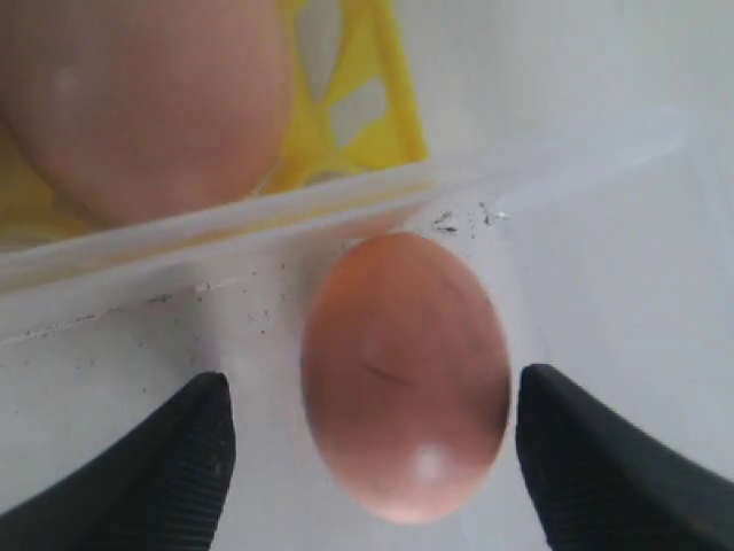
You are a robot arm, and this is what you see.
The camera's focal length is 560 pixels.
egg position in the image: <404, 372>
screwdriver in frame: no
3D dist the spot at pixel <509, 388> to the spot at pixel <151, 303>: 3.1 inches
